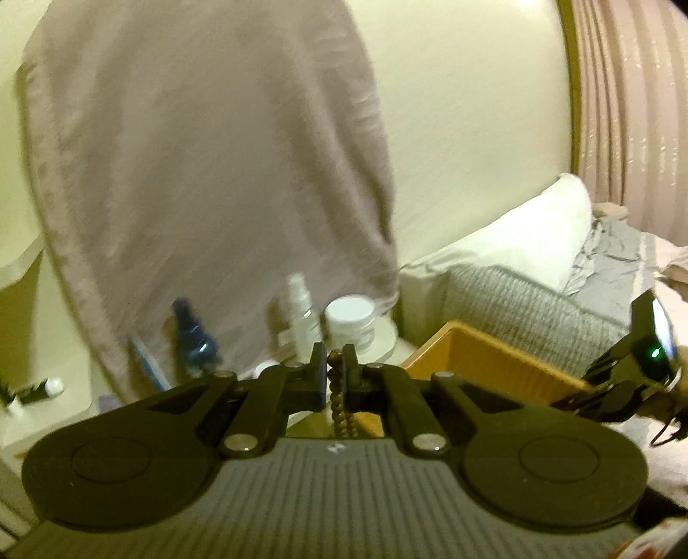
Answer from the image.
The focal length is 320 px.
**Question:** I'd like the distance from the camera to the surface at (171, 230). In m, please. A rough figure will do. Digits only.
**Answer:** 0.27

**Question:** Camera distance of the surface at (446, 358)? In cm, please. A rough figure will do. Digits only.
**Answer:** 45

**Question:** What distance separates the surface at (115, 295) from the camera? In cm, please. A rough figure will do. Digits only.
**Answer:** 25

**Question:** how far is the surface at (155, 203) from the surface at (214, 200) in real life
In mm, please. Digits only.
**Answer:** 60

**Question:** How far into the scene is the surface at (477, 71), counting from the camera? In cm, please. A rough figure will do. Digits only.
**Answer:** 63

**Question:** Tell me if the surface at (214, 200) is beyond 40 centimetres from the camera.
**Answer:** No

